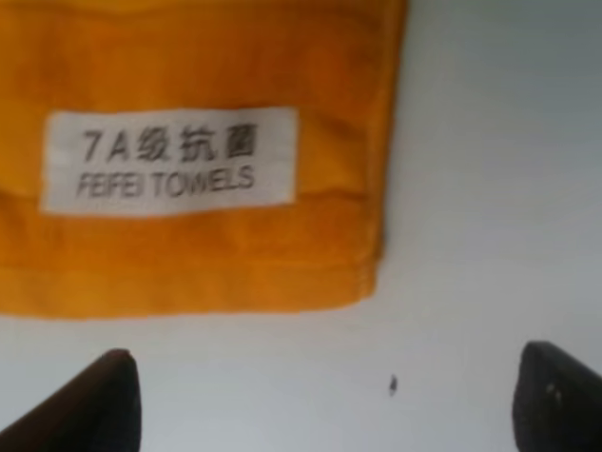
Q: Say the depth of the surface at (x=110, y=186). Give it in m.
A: 0.189 meters
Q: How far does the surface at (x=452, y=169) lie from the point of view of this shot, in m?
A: 0.195 meters
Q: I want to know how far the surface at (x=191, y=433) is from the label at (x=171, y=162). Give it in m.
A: 0.095 meters
